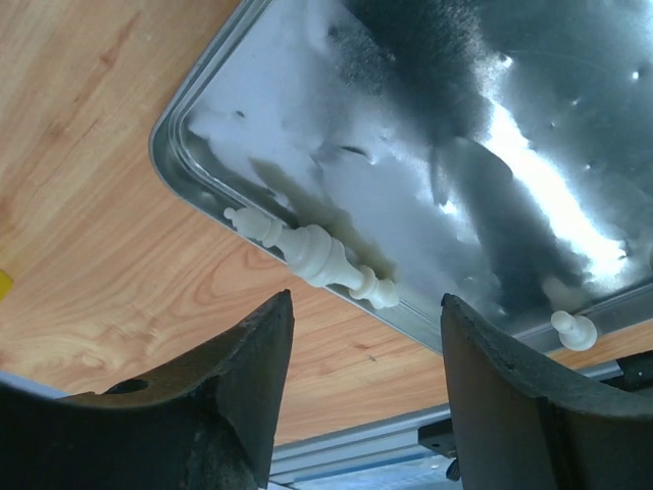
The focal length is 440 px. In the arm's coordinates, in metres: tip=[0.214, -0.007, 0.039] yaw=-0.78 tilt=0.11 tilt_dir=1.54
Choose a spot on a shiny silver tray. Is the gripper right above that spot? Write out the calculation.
Shiny silver tray: pixel (530, 147)
Where the gripper would land: (373, 238)
Offset right in the image ≈ 0.048 m
Offset up in the image ≈ 0.046 m
Image right, in the arm's axes = (cos(yaw), sin(yaw)) = (cos(-0.78), sin(-0.78)) = (0.711, -0.703)
Image up, in the arm's axes = (-sin(yaw), cos(yaw)) = (0.703, 0.711)
Move = offset right * image right + offset up * image up = 0.048 * (0.711, -0.703) + 0.046 * (0.703, 0.711) = (0.066, -0.001) m
New position = tip + move = (0.214, -0.007) + (0.066, -0.001) = (0.280, -0.008) m
Distance to move = sqrt(0.066^2 + (-0.001)^2) = 0.066 m
Lined up (within 0.02 m)? 0.066 >= 0.02, so no
